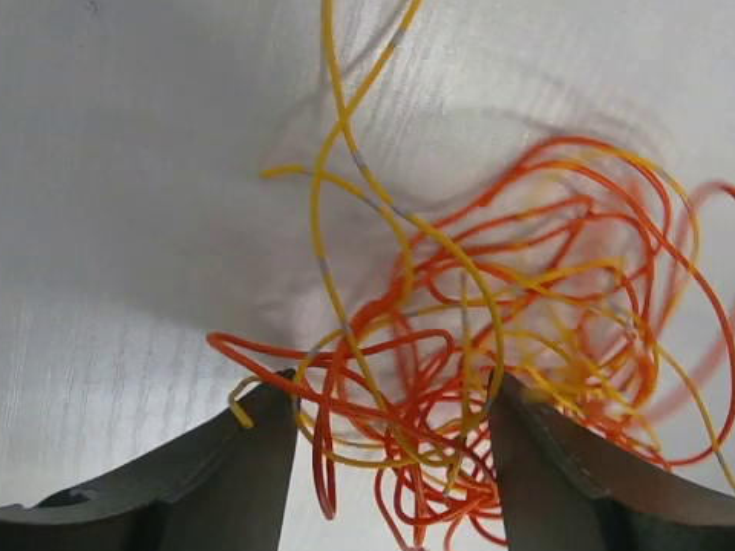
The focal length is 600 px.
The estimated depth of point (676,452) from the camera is 240 millimetres.
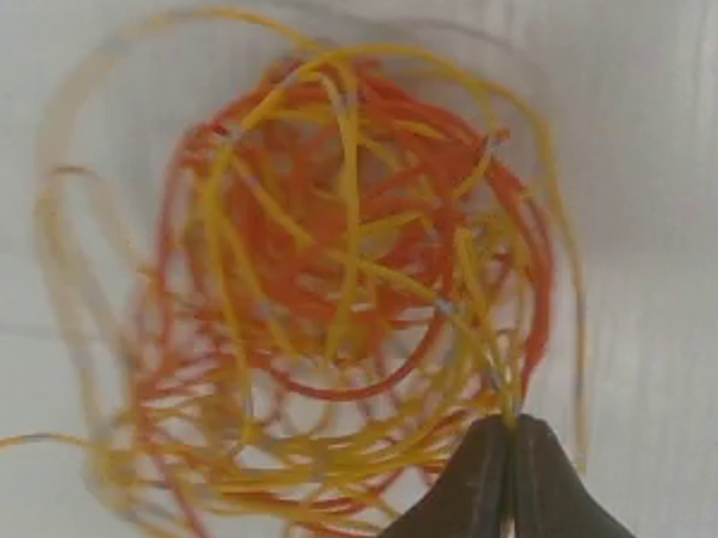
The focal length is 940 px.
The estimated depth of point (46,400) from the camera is 249 millimetres.
